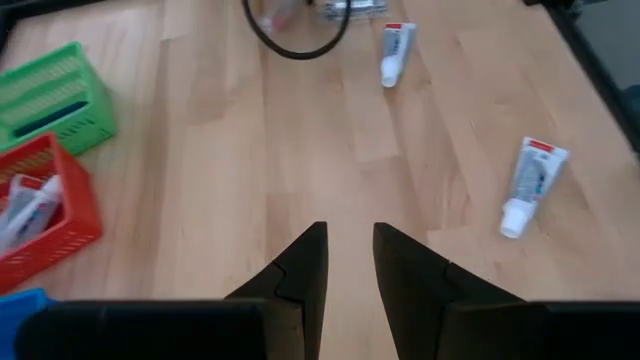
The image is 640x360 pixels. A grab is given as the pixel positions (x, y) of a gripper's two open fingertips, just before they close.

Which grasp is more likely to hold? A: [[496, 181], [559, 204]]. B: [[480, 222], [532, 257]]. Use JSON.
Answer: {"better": "A", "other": "off_balance"}

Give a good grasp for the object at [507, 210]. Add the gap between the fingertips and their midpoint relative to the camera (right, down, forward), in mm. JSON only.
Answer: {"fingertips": [[498, 173], [557, 202]], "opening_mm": 52, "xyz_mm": [178, 4, 281]}

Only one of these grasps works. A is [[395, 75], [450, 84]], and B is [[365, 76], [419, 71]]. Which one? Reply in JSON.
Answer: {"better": "B", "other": "finger_hits_object"}

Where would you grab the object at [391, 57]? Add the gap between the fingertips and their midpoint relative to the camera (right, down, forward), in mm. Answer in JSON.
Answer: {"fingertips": [[368, 56], [419, 63]], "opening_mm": 58, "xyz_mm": [79, -138, 360]}

